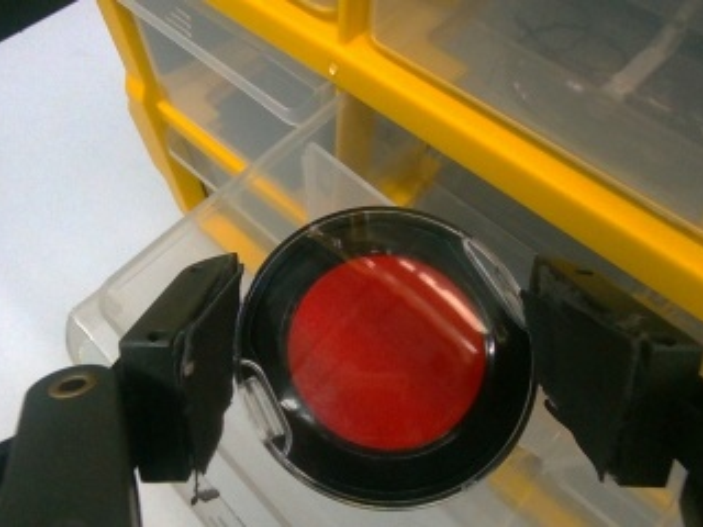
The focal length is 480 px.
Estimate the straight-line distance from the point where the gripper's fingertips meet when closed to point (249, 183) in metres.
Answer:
0.044

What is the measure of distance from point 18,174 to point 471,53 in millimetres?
382

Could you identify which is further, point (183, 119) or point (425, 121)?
point (183, 119)

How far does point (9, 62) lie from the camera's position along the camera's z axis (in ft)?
1.366

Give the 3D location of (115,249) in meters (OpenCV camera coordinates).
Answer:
(-0.168, -0.010, 0.334)

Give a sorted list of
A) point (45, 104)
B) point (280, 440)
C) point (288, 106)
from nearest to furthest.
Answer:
point (280, 440), point (288, 106), point (45, 104)

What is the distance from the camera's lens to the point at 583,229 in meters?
0.108

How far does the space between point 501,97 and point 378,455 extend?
82mm

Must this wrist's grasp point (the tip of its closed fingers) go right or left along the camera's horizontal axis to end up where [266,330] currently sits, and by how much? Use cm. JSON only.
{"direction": "left", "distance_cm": 2.0}

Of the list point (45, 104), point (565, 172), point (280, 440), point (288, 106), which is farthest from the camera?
point (45, 104)

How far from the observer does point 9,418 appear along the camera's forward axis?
277 millimetres

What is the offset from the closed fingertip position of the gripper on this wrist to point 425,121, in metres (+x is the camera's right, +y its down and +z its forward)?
(0.013, -0.042, 0.007)

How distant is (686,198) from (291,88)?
0.105m

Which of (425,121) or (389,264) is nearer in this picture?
(389,264)

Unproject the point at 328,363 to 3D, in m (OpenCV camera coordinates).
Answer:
(-0.004, 0.017, 0.083)

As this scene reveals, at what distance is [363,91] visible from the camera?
12.7 cm

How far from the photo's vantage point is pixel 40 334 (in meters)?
0.302

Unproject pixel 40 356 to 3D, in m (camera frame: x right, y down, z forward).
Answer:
(-0.198, 0.059, 0.295)

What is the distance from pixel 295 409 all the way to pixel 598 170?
0.081m

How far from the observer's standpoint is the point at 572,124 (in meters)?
0.105

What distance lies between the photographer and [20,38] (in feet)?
1.419

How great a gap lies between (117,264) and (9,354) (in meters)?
0.085

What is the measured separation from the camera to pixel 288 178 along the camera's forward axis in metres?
0.138

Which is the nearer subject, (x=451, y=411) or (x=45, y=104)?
(x=451, y=411)

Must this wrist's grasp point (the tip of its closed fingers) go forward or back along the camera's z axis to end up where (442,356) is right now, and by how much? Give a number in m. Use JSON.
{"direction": "back", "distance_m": 0.029}

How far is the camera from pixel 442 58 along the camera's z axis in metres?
0.113
